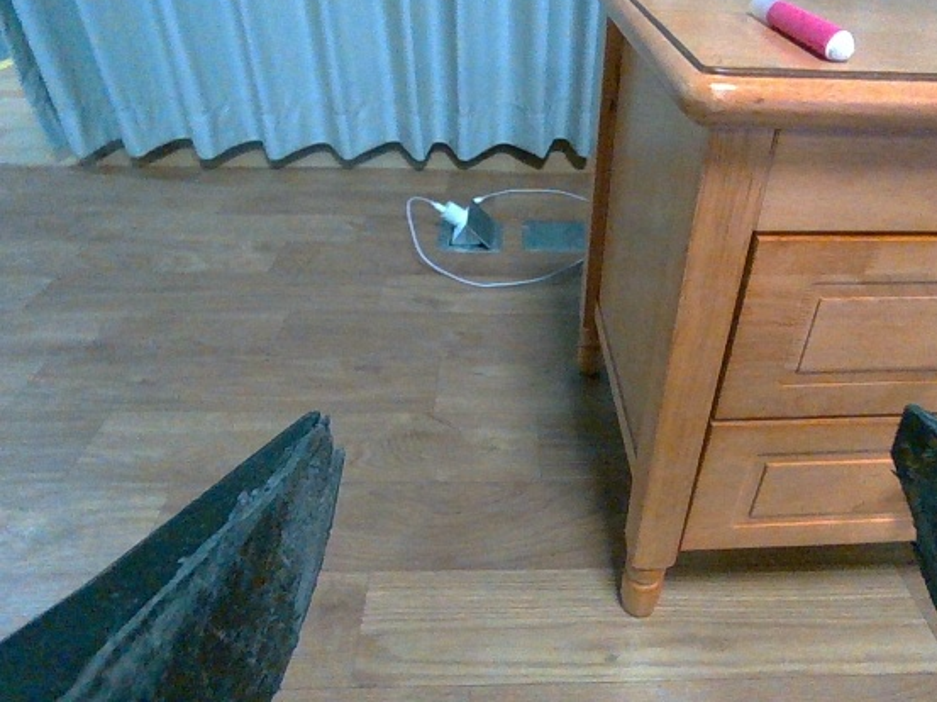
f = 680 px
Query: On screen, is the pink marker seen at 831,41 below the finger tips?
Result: No.
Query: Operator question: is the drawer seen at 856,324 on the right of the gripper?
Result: Yes
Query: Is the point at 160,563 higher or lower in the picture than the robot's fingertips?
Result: In the picture, the point at 160,563 appears lower than the robot's fingertips.
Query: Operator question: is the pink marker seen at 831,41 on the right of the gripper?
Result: Yes
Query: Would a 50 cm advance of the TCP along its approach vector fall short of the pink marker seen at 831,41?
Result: No
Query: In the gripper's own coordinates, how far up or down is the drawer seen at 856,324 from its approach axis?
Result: The up/down move of the end effector in its own frame that lines it up with the drawer seen at 856,324 is 16.5 cm down.
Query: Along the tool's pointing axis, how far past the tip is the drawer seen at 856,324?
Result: The gripper's remaining advance to be level with the drawer seen at 856,324 is 30.2 cm.
